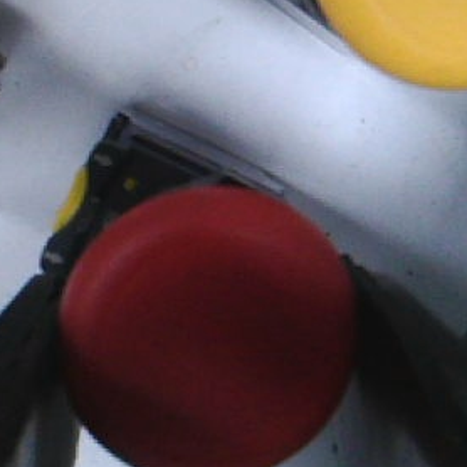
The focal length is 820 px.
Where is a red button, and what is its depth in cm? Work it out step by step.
Pixel: (209, 308)
Edge pixels: (62, 334), (353, 334)
Span in the image = 353 - 62 = 291 px
Physical span: about 3.8 cm
Distance = focal length * physical span / span in the image = 820 * 3.8 / 291 = 10.7 cm
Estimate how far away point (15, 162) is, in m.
0.173
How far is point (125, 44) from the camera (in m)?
0.171
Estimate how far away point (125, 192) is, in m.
0.146
